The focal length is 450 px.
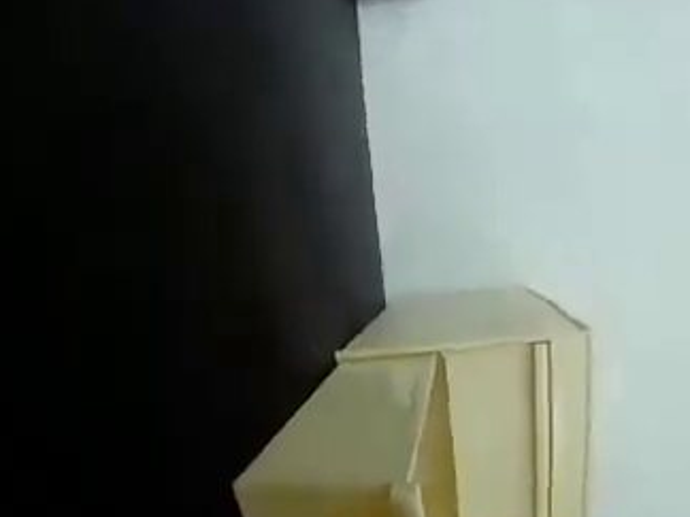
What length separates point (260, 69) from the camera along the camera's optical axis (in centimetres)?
16.5

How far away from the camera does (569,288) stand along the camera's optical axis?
1.099ft

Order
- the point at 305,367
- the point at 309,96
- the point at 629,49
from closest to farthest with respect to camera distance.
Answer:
the point at 305,367, the point at 309,96, the point at 629,49

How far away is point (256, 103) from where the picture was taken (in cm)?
15.9

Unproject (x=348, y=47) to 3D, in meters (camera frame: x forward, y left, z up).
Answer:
(0.337, 0.004, 0.170)

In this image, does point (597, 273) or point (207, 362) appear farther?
point (597, 273)

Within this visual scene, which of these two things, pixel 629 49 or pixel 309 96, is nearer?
pixel 309 96

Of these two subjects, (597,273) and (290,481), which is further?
(597,273)

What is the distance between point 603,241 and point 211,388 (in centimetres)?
33.0

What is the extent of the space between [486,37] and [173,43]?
32.0 centimetres

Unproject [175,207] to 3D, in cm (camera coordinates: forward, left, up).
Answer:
(10.7, 4.2, 1.4)

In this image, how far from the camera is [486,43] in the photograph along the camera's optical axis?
13.62 inches

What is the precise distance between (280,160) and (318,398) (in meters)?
0.096

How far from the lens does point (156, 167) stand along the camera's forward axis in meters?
0.100

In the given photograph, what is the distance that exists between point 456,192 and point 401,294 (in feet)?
0.314

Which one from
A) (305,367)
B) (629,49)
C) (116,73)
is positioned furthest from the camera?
(629,49)

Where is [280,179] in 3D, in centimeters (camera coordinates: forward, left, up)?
(17.6, 2.6, 3.1)

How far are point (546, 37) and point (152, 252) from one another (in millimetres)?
371

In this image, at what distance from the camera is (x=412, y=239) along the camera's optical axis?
1.209 feet

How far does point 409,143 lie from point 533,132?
102 mm

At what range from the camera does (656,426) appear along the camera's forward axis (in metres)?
0.317

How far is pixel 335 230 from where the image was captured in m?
0.249

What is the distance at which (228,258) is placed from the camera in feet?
0.429
